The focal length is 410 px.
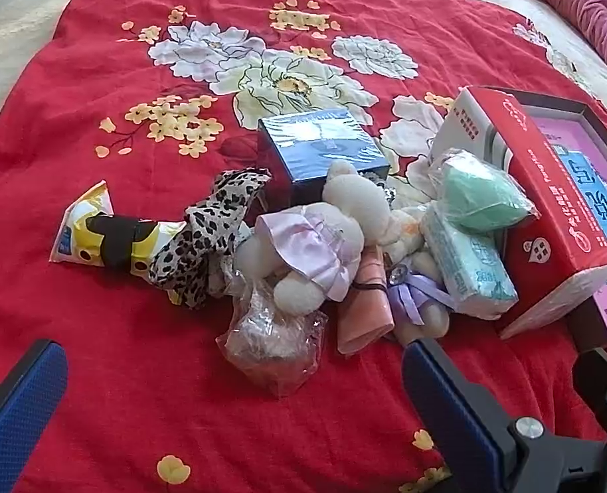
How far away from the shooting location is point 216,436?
8.43 inches

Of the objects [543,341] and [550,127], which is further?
[550,127]

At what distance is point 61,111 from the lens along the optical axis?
335 mm

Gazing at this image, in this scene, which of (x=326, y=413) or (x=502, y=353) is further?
(x=502, y=353)

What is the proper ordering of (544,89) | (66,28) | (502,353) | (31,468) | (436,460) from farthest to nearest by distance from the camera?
(544,89) > (66,28) > (502,353) > (436,460) > (31,468)

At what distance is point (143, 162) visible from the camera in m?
0.321

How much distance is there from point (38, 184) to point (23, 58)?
0.279m

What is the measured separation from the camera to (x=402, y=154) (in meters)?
0.367

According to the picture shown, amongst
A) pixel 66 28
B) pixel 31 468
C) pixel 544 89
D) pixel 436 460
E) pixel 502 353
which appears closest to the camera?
pixel 31 468

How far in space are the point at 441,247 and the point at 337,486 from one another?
162 millimetres

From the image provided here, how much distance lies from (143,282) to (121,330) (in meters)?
0.040

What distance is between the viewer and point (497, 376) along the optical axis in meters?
0.256

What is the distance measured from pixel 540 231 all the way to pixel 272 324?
18.2 cm

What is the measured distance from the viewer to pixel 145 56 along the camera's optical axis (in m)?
0.435

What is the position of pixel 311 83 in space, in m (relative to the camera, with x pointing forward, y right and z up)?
(0.426, 0.013, 0.178)

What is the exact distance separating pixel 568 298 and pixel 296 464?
21.0cm

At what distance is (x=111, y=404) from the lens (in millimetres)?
208

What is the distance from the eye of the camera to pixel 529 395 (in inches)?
9.87

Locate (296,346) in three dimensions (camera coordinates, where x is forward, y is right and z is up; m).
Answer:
(0.218, -0.003, -0.054)

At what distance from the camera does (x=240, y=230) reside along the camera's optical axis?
9.04 inches

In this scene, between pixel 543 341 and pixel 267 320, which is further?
pixel 543 341

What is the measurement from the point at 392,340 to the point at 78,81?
0.412 metres

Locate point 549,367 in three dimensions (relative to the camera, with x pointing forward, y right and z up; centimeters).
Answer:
(26.2, 19.2, -9.3)
